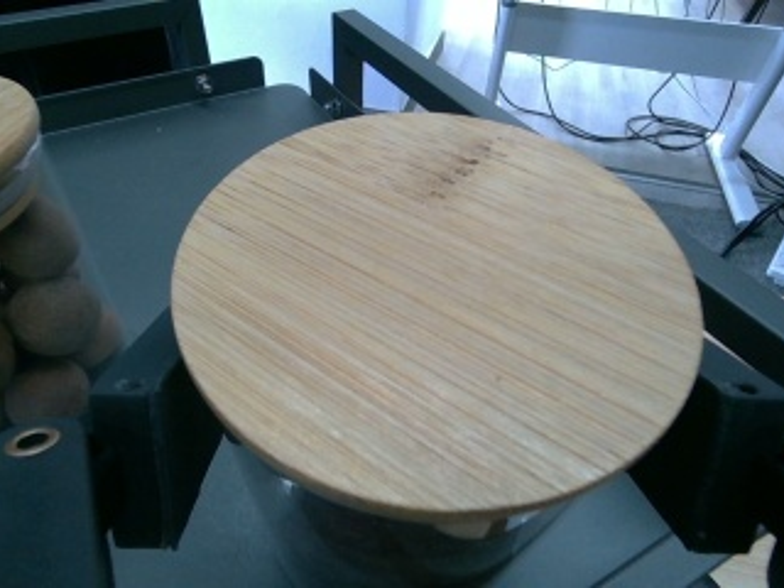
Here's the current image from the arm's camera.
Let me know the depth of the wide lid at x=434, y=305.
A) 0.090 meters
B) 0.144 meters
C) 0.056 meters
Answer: C) 0.056 meters
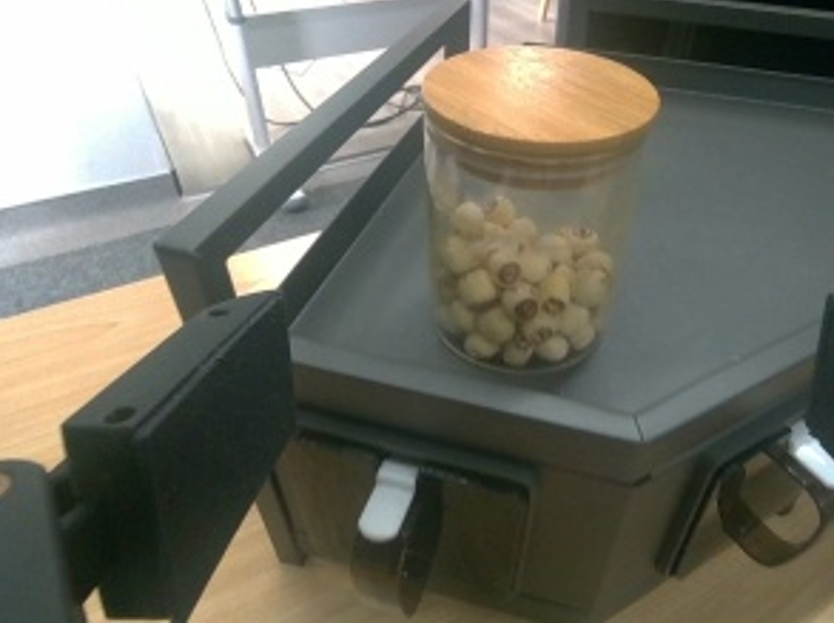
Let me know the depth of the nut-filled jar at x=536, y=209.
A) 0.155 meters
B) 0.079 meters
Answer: A) 0.155 meters
